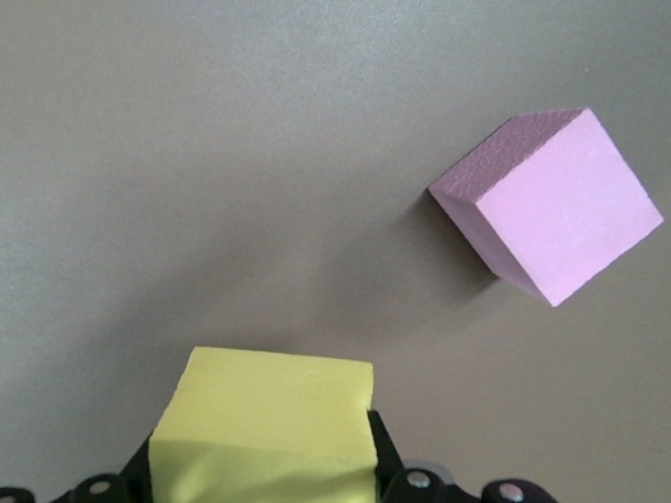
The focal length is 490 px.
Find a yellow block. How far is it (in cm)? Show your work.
Pixel: (264, 451)
Edge pixels: (149, 450), (374, 450)
Size in pixels = 374 - 149 = 225 px
Physical size ≈ 5.7 cm
Depth = focal length · physical size / size in pixels = 490 · 5.7 / 225 = 12.4 cm
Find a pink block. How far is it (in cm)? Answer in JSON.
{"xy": [546, 200], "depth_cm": 20.2}
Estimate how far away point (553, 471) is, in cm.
30.7
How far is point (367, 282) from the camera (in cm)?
26.6
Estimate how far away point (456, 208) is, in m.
0.232
